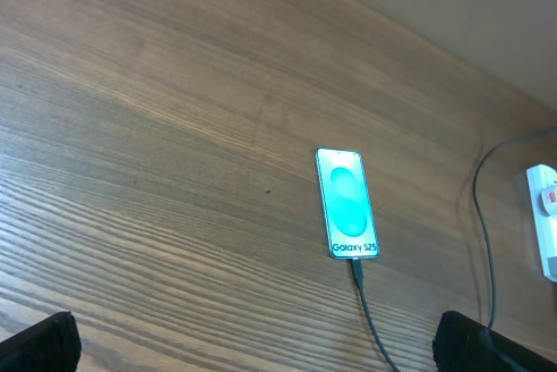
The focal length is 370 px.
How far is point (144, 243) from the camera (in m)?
0.361
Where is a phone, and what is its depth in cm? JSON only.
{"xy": [343, 187], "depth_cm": 47.6}
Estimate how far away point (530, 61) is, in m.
0.690
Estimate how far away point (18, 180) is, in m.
0.335
